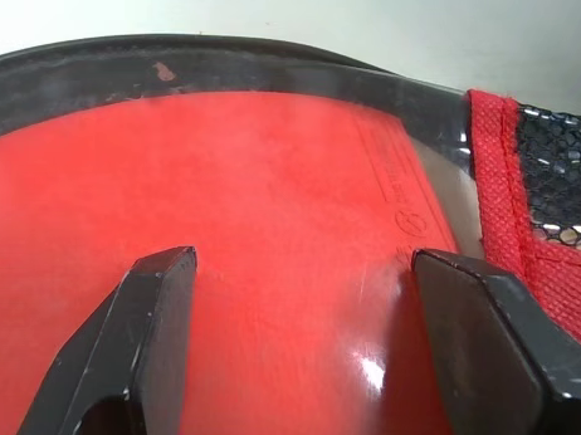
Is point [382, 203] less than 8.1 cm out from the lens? no
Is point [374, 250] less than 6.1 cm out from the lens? no
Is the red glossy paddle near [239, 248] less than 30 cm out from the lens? yes
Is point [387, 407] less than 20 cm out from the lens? yes
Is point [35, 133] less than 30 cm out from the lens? yes
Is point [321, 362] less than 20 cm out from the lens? yes
